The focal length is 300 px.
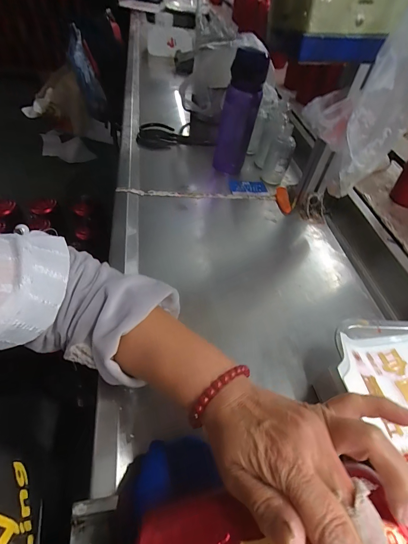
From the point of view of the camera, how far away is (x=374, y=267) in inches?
20.39

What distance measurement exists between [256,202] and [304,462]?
0.53 metres

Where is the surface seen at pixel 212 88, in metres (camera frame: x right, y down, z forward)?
(0.023, -0.486, 0.782)

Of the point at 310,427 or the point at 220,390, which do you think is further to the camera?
the point at 220,390

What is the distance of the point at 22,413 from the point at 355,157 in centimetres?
54.1

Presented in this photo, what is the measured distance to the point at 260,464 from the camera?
6.90 inches

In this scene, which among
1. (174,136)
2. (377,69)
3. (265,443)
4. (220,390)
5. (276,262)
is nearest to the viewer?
(265,443)

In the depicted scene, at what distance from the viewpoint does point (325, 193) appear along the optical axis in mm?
581

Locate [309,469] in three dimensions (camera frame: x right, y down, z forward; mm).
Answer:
(59, 110, 164)

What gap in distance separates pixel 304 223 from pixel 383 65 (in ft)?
1.03

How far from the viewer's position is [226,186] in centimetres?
69.1

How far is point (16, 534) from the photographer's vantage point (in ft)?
0.60

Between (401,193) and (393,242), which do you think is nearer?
(393,242)

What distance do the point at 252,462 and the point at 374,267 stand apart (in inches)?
17.72

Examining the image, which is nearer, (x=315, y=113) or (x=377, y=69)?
(x=377, y=69)

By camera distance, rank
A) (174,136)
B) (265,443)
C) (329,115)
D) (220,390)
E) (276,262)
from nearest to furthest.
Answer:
(265,443) → (220,390) → (329,115) → (276,262) → (174,136)

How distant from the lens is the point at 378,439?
0.17 metres

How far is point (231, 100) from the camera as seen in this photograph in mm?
593

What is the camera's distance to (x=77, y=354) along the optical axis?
0.27m

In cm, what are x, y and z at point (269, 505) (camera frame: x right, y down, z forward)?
(3.6, 12.8, 16.2)

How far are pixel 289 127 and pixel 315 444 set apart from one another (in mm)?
608

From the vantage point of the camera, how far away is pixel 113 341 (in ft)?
0.82

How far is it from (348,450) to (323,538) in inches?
1.92
